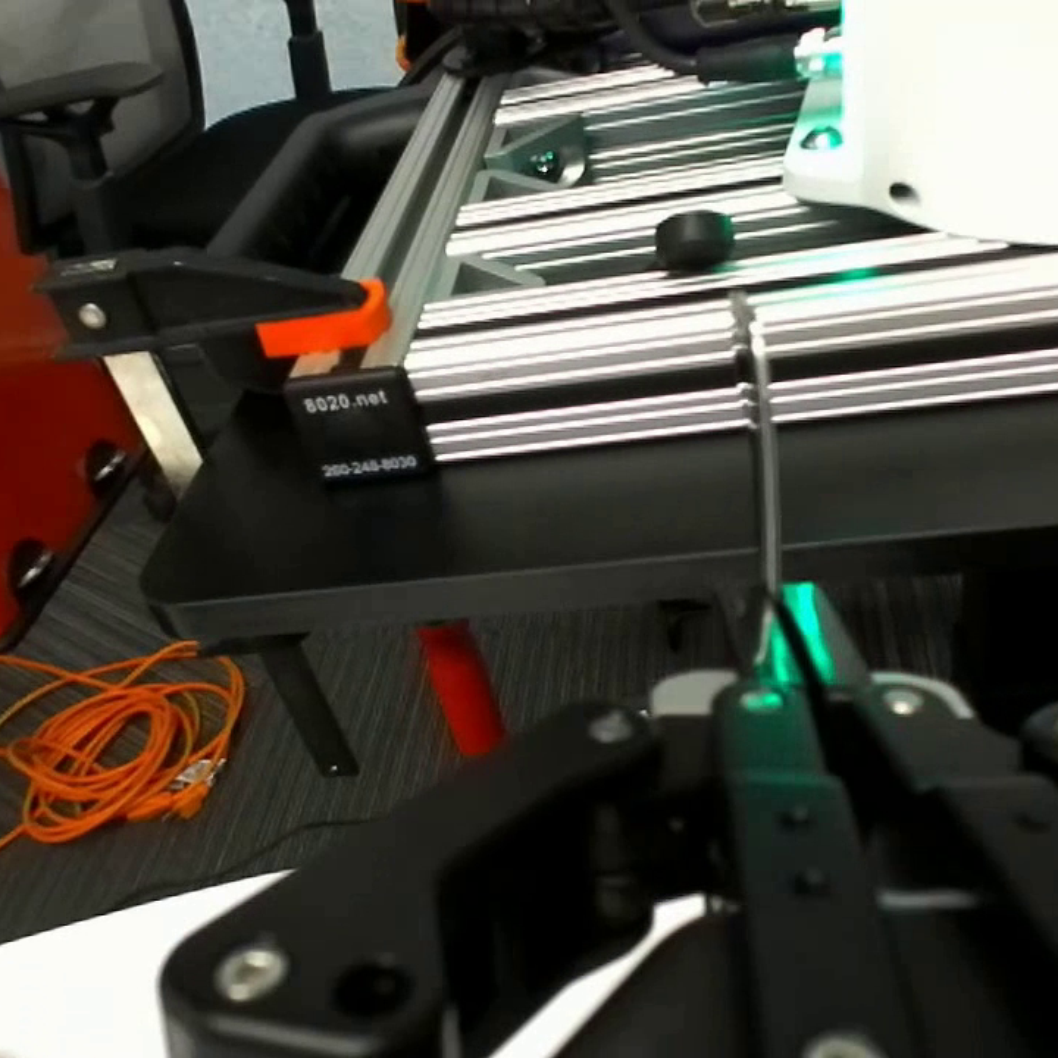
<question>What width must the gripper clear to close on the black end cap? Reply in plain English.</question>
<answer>The real width of the black end cap is roughly 3.8 centimeters.</answer>
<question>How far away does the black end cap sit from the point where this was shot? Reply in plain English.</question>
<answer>The scene depth at the black end cap is 32.7 centimeters.</answer>
